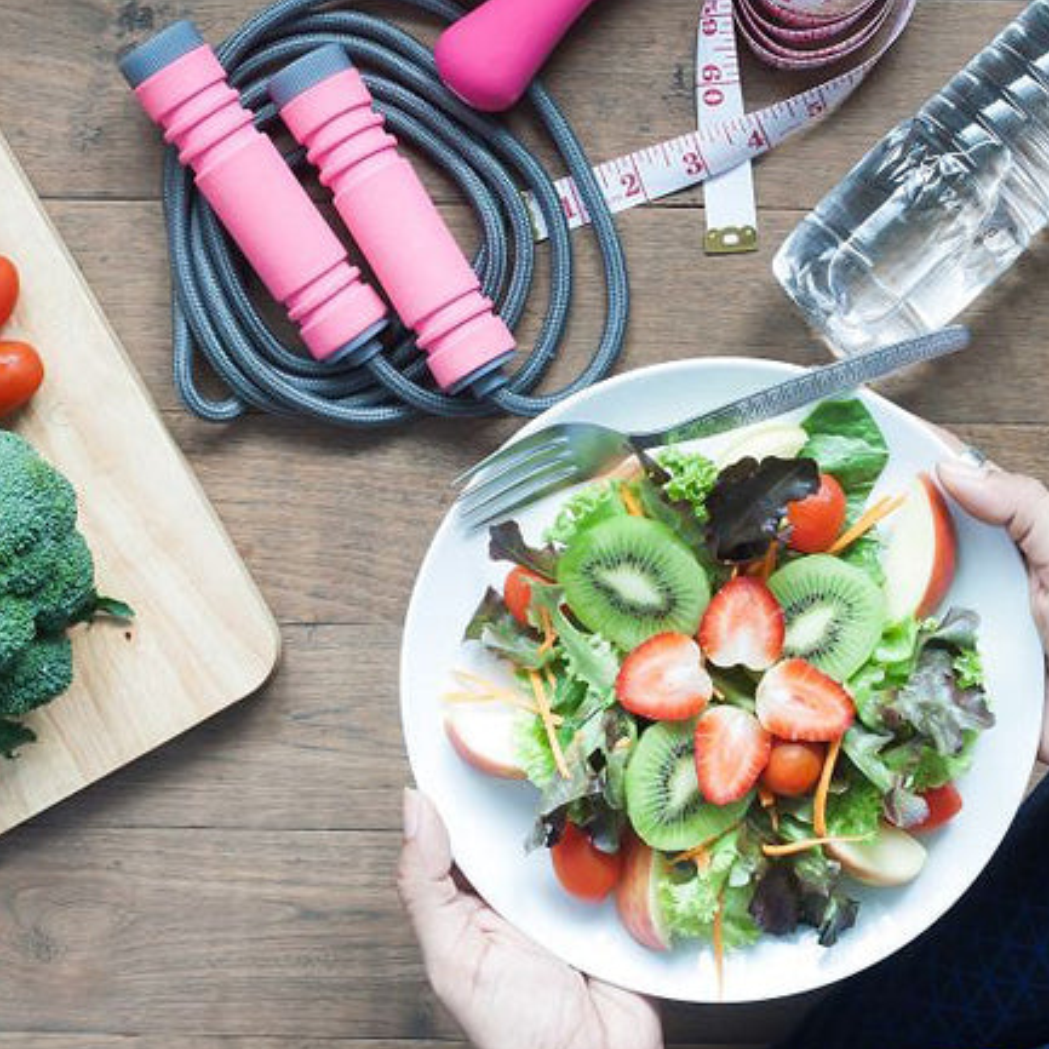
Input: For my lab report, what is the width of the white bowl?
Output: 9.3 inches
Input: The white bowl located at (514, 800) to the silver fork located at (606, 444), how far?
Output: 5.4 inches
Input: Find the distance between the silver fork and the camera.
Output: 35.7 inches
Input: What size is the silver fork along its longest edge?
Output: 7.7 inches
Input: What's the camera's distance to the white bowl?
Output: 36.1 inches
